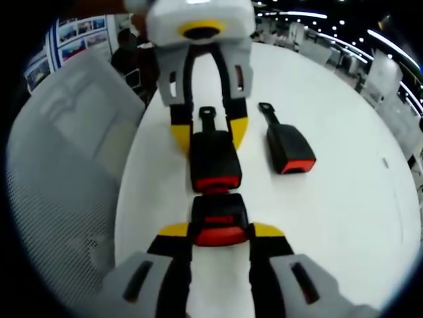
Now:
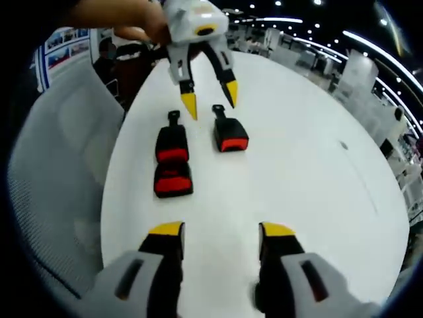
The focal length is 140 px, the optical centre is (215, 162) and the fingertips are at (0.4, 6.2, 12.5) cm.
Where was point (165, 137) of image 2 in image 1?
[203, 151]
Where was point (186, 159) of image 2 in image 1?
[235, 186]
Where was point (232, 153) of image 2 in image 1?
[292, 176]
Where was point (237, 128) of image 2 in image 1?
[303, 145]
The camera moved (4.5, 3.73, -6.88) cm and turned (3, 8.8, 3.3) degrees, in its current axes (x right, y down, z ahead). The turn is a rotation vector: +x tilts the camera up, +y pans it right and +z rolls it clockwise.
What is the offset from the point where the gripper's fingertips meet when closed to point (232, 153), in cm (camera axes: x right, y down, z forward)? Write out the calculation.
Match in image 1: (292, 176)
Lens distortion: too large to triangulate
Estimated depth ≈ 24.0 cm
Right of the camera = (x − centre x) × depth / focal length = (232 − 215) × 24.0 / 140 = 2.9 cm
Down from the camera = (y − centre y) × depth / focal length = (153 − 162) × 24.0 / 140 = -1.5 cm
Offset = (right, down, depth) − fingertips = (2.9, -1.5, 24.0) − (0.4, 6.2, 12.5) = (2.5, -7.7, 11.5) cm
Is that point where the fingertips would close? no
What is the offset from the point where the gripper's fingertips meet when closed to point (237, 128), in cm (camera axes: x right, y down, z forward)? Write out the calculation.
Match in image 1: (303, 145)
Lens distortion: too large to triangulate
Estimated depth ≈ 23.5 cm
Right of the camera ≈ 3.8 cm
Down from the camera ≈ -5.9 cm
Offset = (right, down, depth) − fingertips = (3.8, -5.9, 23.5) − (0.4, 6.2, 12.5) = (3.4, -12.1, 11.0) cm
Is that point where the fingertips would close? no
